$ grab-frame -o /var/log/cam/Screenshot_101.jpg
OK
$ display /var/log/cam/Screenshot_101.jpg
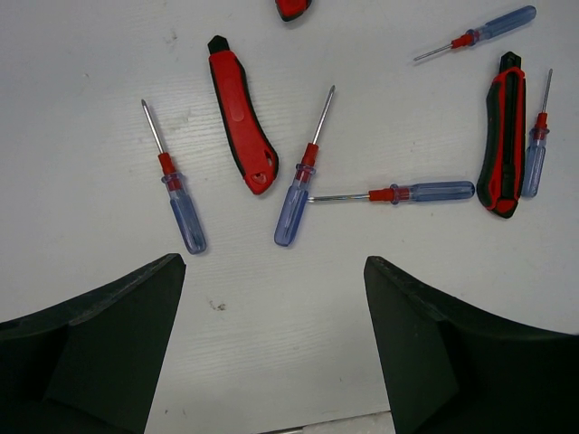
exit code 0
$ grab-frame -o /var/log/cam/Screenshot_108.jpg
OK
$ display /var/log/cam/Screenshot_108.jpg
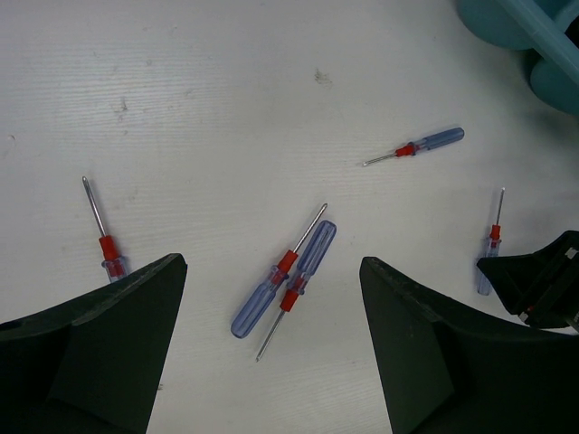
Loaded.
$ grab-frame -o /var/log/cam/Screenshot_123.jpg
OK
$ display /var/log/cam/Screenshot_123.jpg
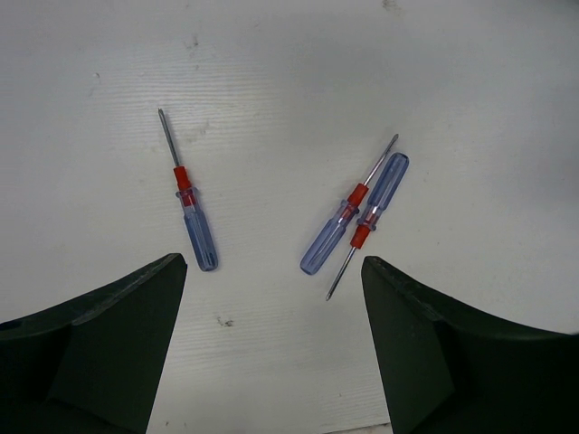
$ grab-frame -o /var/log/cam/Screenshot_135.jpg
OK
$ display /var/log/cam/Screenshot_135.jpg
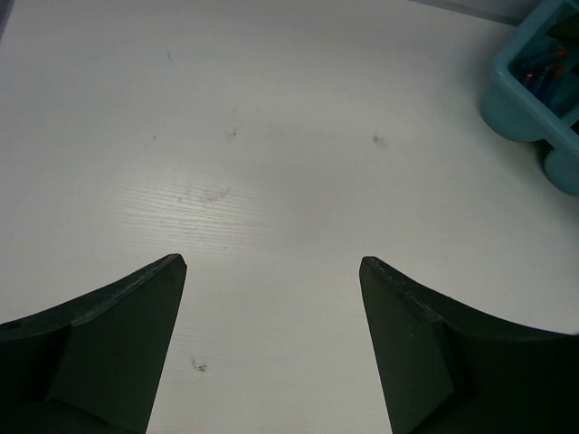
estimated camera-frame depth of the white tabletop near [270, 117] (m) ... 0.45
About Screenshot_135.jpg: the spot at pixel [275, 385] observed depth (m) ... 0.37
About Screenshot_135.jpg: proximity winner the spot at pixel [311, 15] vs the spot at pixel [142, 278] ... spot at pixel [142, 278]
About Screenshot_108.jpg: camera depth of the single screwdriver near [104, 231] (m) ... 0.32
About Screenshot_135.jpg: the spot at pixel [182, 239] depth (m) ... 0.39
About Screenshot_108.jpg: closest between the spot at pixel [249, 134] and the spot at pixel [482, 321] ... spot at pixel [482, 321]
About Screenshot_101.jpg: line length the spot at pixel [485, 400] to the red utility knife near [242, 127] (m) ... 0.30
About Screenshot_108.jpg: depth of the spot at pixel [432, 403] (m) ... 0.08
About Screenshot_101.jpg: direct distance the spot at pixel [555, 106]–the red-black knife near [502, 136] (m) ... 0.07
